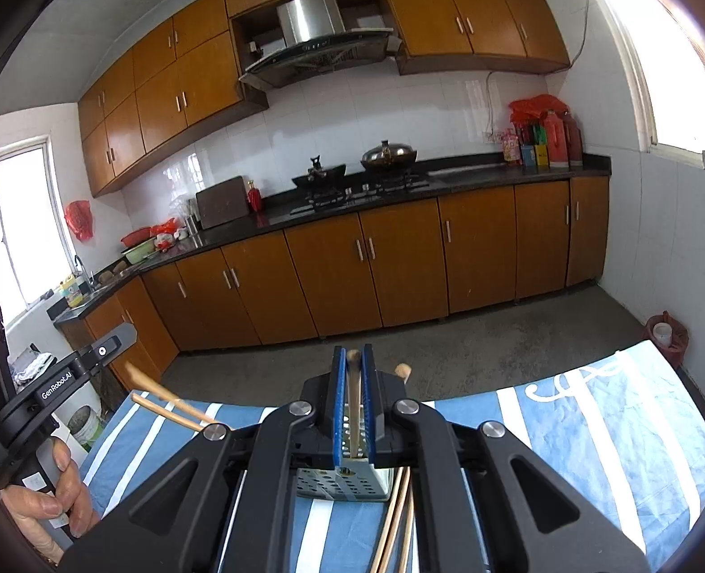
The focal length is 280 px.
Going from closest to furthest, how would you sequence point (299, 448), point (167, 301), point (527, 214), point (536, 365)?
point (299, 448) < point (536, 365) < point (527, 214) < point (167, 301)

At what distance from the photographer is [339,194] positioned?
4.578ft

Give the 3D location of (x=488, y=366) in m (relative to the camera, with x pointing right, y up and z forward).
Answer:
(0.626, -0.368, 1.134)

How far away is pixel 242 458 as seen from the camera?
0.06 m

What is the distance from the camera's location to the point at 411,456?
0.07 metres

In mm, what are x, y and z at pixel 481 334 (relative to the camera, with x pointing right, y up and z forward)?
(675, -254, 1332)

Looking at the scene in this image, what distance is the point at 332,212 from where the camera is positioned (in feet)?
4.06

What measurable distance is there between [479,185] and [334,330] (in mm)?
1077

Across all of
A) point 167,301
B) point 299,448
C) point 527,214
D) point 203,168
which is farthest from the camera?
point 203,168

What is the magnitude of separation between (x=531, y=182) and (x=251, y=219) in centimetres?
157.2

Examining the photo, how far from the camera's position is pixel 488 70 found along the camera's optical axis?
124.8 cm

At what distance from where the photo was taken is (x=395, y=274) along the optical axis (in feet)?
4.49

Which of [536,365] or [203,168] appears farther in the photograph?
[203,168]

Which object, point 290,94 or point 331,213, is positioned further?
point 290,94

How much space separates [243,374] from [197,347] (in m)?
0.51

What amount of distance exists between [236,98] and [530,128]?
1768mm

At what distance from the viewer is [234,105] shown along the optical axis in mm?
1186

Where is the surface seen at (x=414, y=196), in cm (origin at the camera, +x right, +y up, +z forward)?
(27.9, 40.7, 118.4)

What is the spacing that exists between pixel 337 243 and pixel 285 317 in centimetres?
53.1

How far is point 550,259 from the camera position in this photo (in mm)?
1253

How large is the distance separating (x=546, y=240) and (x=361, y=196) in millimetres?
1018

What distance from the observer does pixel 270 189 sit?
1.74m

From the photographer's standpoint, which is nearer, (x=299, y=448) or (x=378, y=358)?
(x=299, y=448)
